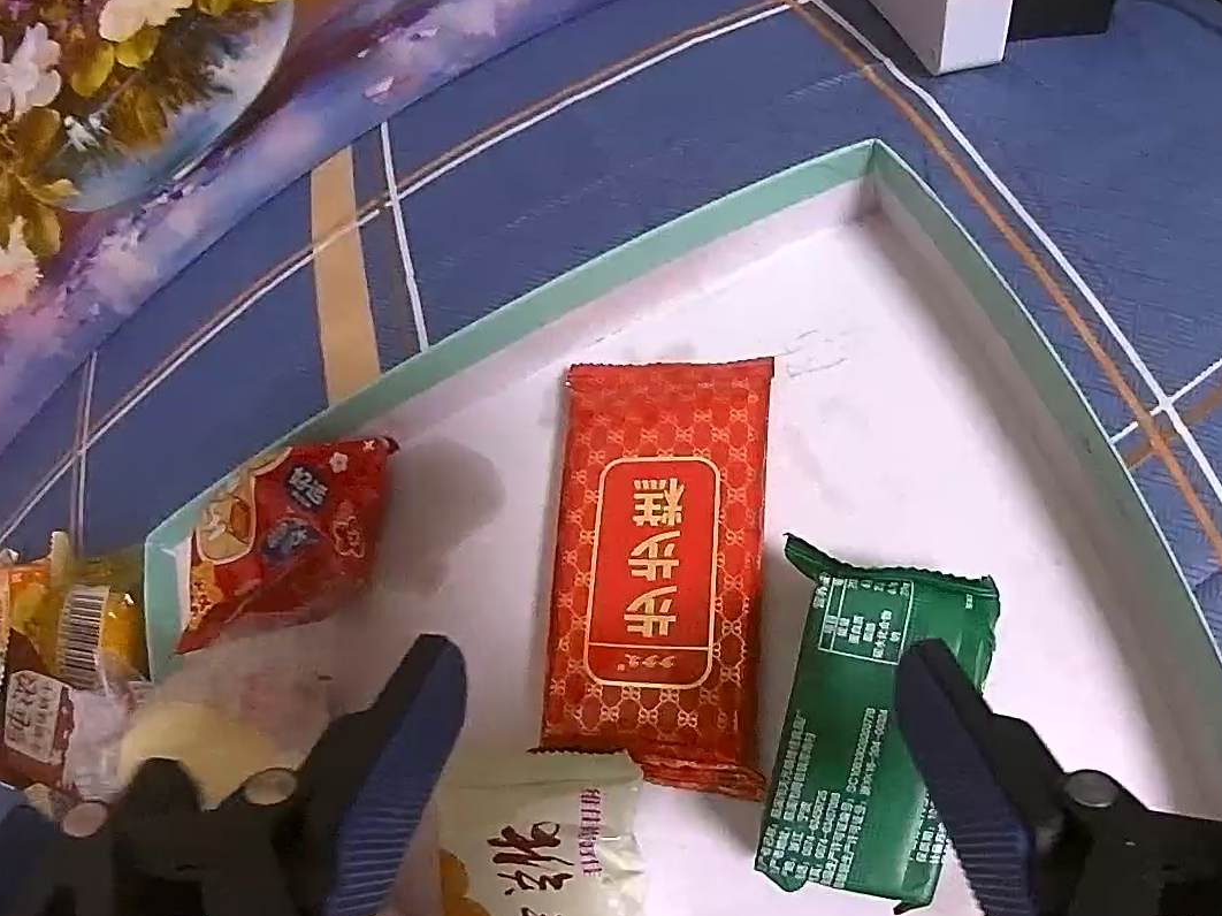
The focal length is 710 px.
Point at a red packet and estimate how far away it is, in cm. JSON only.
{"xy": [651, 642], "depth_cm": 17.0}
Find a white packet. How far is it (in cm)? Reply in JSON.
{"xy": [536, 834], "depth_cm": 15.1}
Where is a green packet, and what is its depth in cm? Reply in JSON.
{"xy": [849, 819], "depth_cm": 13.1}
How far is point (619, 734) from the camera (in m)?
0.161
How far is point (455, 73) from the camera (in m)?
0.296
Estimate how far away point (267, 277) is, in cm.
28.6
